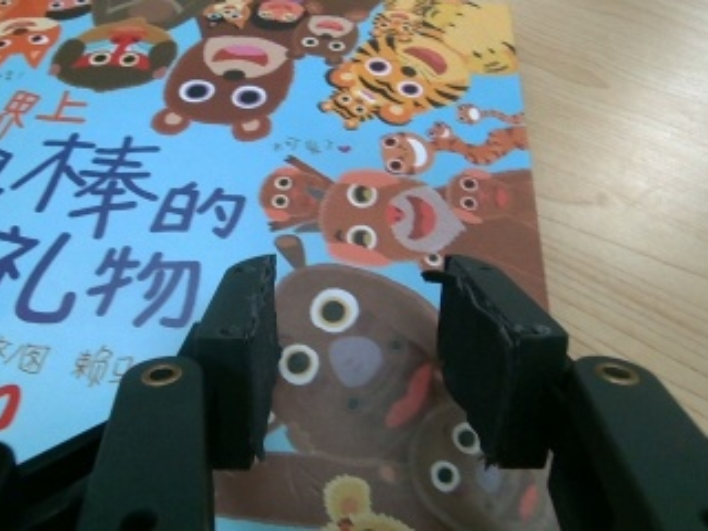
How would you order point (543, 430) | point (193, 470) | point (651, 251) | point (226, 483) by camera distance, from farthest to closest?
1. point (651, 251)
2. point (226, 483)
3. point (543, 430)
4. point (193, 470)

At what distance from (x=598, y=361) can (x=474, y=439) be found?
0.04 meters

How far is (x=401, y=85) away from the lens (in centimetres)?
16.4

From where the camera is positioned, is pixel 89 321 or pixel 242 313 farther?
pixel 89 321

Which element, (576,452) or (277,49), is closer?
(576,452)

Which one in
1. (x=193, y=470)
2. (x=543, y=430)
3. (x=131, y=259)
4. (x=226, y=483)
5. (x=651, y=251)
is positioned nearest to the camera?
(x=193, y=470)

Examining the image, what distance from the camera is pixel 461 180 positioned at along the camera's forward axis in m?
0.14

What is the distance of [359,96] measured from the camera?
16.0 centimetres

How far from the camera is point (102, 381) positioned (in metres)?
0.11

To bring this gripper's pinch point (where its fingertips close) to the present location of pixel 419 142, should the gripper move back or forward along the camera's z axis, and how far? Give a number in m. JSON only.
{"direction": "forward", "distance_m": 0.037}

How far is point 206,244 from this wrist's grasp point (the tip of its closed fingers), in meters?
0.04

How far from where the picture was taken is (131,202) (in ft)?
0.44

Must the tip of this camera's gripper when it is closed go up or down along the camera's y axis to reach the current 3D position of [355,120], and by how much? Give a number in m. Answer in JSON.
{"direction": "up", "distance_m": 0.053}

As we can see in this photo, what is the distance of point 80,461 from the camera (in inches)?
2.41

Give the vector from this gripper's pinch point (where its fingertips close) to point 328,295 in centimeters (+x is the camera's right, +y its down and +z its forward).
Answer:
(-0.7, 0.1, 0.9)

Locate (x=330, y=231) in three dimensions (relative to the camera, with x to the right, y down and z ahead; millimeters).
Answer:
(-7, -9, 131)

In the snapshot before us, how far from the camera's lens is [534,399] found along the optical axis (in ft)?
0.24

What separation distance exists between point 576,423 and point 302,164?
0.339 feet

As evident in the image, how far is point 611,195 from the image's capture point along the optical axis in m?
0.17

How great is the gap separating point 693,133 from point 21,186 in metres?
0.23

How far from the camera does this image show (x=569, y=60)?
0.21m

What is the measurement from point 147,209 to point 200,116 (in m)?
0.04

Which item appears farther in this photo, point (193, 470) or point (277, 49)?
point (277, 49)

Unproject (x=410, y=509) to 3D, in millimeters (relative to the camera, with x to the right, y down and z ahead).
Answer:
(11, 49, 97)

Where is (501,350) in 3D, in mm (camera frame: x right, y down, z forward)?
(22, 13, 73)

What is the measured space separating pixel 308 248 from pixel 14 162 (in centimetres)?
9.7

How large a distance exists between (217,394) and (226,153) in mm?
94
